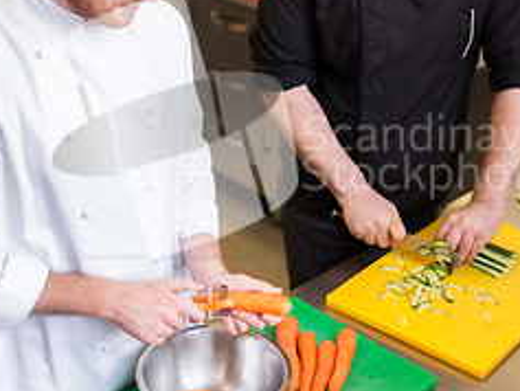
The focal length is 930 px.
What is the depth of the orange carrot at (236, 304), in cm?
137.6
